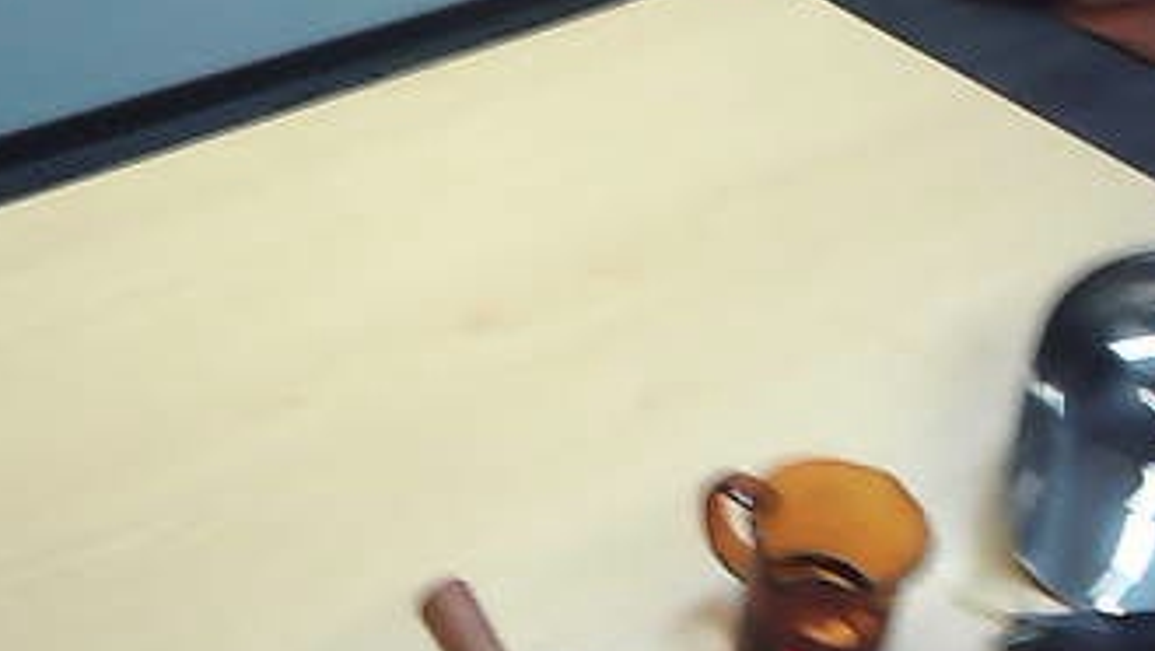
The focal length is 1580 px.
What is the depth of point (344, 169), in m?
0.78
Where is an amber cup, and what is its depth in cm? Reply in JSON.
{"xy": [820, 537], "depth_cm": 52.0}
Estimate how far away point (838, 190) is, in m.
0.77
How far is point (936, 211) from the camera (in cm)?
76.0
